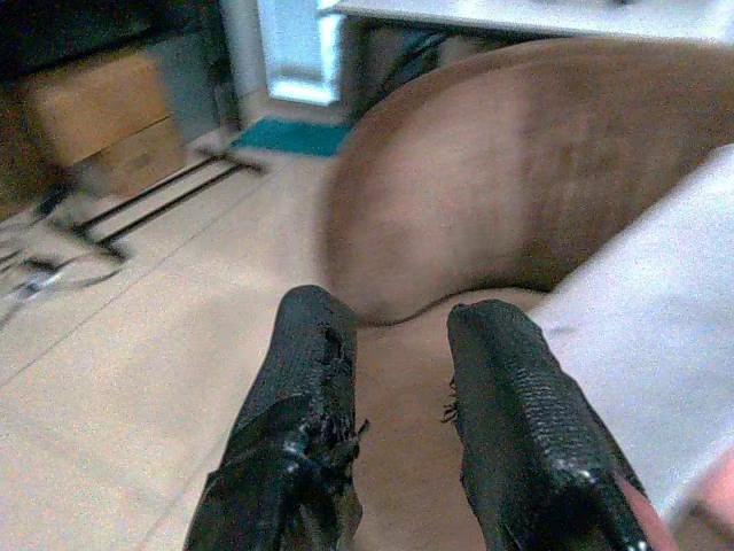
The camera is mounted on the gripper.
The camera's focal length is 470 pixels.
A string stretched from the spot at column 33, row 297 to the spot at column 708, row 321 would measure 148.1 centimetres.
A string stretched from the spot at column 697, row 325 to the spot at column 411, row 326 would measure 37.4 centimetres.
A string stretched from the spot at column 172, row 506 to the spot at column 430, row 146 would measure 79.8 centimetres.
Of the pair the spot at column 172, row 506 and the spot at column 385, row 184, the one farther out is the spot at column 172, row 506.
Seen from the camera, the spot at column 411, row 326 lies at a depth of 68.8 centimetres.
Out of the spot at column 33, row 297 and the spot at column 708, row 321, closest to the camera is the spot at column 708, row 321.
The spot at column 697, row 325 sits 38.2 centimetres from the camera.
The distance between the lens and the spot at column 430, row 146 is 62.3 centimetres.
